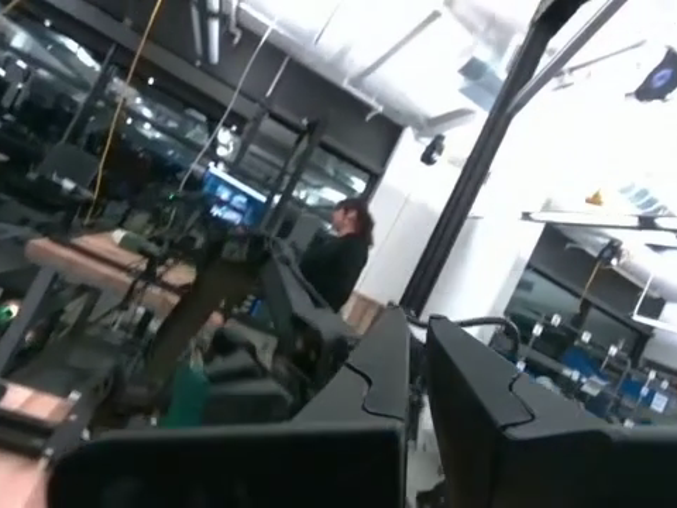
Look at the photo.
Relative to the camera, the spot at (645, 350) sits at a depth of 4.50 metres.
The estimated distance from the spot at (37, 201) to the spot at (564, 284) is 4.90 metres.
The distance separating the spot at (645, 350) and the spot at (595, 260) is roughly 1.10 metres.
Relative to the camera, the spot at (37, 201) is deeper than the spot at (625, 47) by 1.58 metres.
